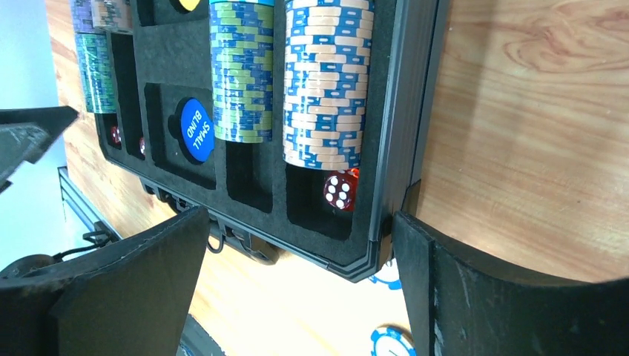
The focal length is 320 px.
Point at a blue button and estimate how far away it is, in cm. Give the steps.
Pixel: (197, 127)
Edge pixels: (194, 98), (200, 161)
Size in the image = √((200 - 194)² + (161 - 98)²) = 63 px
Real size ≈ 4.5 cm
Depth = focal length × real size / size in the image = 320 × 4.5 / 63 = 22.9 cm
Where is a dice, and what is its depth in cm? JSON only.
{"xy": [341, 182], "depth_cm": 15.1}
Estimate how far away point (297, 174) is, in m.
0.17
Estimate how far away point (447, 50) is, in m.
0.15
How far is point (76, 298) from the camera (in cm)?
6.7
